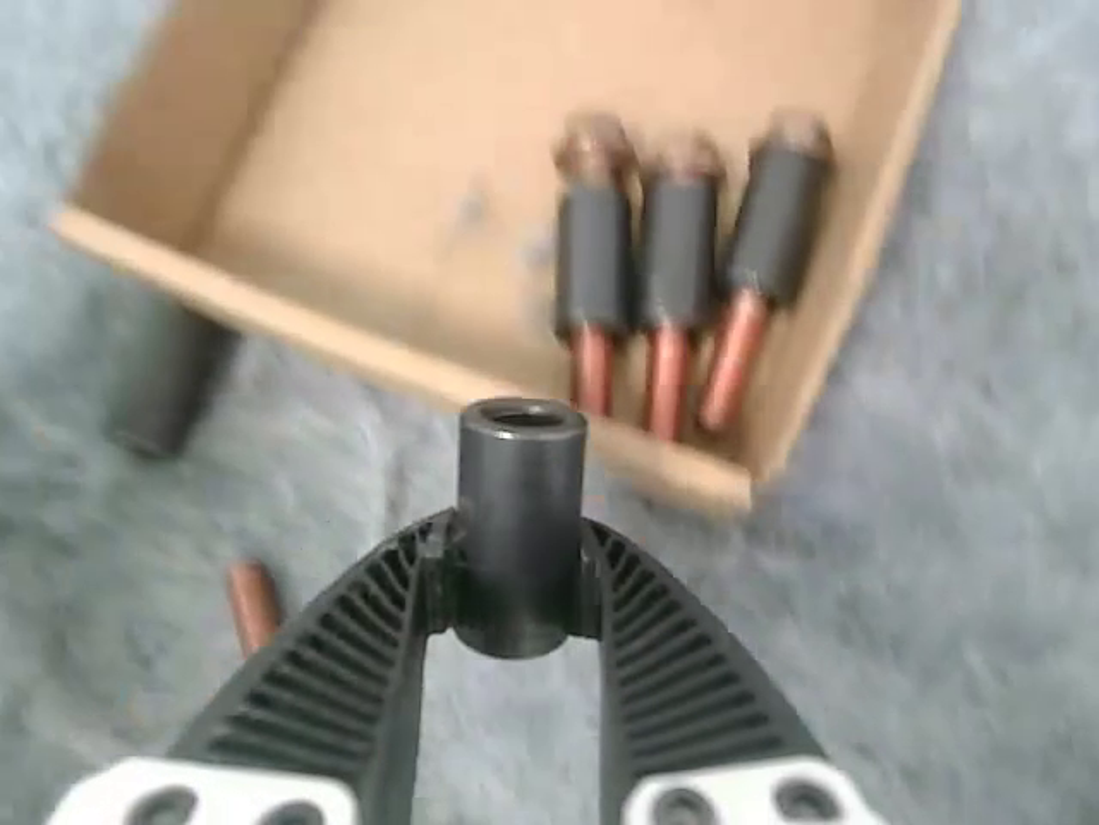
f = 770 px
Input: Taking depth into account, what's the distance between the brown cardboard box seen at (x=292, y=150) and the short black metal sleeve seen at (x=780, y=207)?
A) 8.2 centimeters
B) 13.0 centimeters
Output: B
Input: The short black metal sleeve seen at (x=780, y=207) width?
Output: 1.7 centimeters
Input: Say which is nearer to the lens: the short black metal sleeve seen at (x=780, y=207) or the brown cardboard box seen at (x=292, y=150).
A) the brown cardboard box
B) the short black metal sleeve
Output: B
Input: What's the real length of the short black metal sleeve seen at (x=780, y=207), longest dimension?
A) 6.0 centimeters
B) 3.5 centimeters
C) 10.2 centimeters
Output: B
